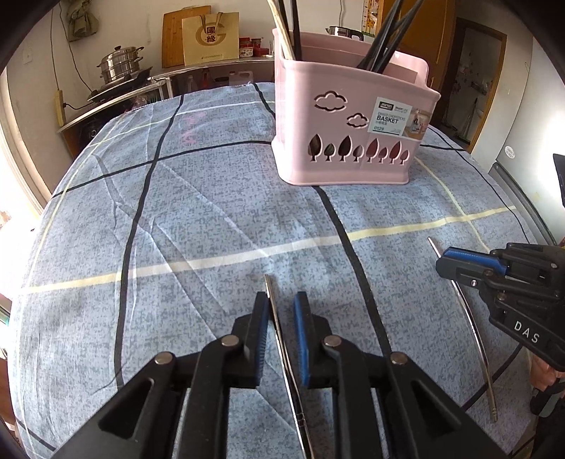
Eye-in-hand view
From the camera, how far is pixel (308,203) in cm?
Approx. 17.6 centimetres.
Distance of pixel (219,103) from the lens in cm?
Approx. 33.9 centimetres.
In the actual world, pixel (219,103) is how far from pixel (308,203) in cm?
Approx. 29.8 centimetres.
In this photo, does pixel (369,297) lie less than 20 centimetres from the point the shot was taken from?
Yes.
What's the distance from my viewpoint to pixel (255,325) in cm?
Approx. 8.4 centimetres.
